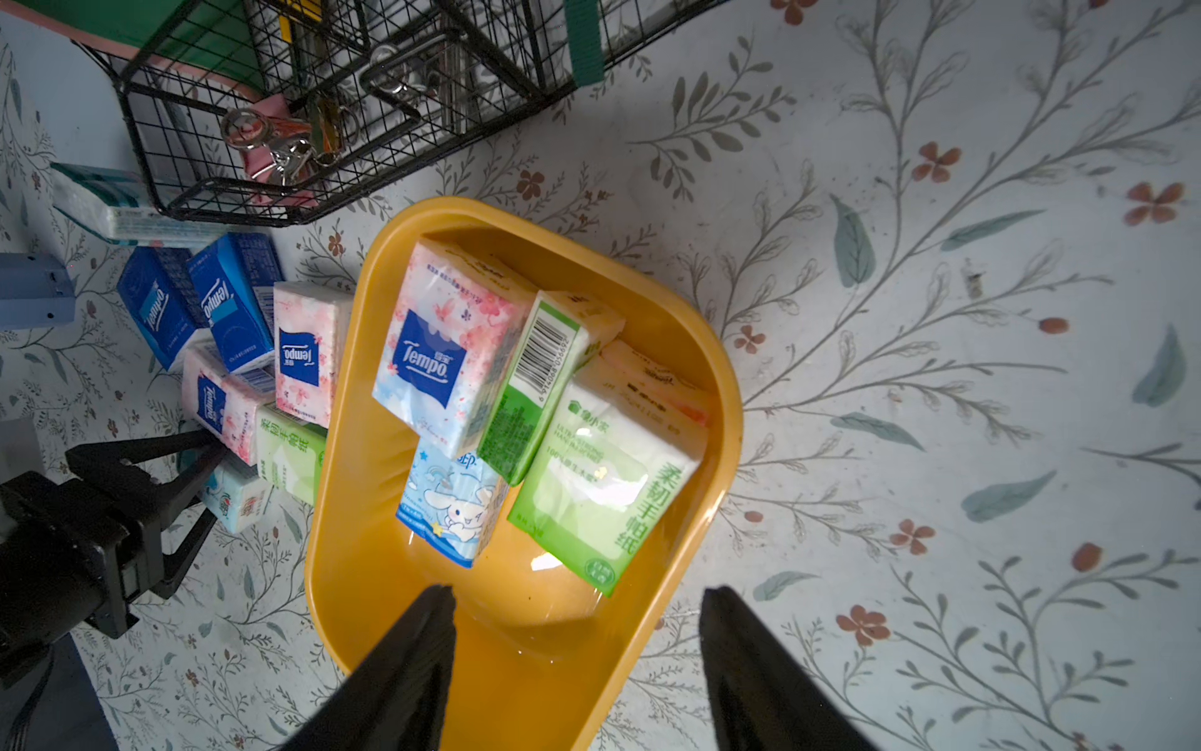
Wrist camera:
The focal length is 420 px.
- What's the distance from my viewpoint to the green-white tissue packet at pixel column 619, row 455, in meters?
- about 0.153 m
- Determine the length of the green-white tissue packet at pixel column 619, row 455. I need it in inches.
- about 2.9 in
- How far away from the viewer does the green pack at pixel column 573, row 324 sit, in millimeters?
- about 161 mm
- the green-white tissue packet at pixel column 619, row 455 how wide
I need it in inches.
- about 2.0 in
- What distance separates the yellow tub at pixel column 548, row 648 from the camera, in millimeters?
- about 258 mm
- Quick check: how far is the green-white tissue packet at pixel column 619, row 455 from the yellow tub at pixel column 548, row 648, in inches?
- about 6.7 in
